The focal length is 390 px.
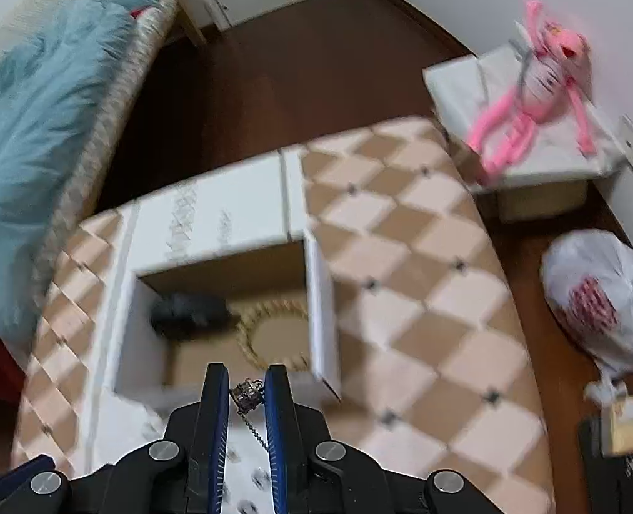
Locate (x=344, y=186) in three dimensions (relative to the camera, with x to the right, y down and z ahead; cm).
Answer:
(3.2, -7.8, 42.6)

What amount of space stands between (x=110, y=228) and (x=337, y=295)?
1.200 ft

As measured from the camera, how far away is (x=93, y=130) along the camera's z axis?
764mm

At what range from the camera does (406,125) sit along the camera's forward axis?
0.455 m

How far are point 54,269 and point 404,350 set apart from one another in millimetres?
596

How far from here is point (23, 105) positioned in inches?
28.57

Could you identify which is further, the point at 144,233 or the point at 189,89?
the point at 189,89

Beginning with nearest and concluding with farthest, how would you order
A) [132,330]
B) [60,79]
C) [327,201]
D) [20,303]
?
[132,330]
[327,201]
[20,303]
[60,79]

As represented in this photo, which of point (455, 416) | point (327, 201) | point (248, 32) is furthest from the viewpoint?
point (248, 32)

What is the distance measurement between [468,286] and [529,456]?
154mm

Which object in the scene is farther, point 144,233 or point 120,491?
point 144,233

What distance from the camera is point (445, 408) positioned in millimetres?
270

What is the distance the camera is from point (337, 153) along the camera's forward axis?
0.460 m

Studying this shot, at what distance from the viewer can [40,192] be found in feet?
1.821

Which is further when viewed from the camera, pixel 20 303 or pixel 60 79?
pixel 60 79

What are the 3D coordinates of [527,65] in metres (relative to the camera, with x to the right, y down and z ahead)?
(0.475, -0.410, 0.670)

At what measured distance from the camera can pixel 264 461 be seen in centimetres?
28.1

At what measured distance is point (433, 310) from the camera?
1.046 ft

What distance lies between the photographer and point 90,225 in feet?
1.755

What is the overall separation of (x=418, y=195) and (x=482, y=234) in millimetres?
80

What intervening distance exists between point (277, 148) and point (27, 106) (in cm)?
78.4

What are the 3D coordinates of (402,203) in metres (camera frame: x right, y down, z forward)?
(0.089, -0.055, 0.391)

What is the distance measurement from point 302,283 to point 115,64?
100.5cm
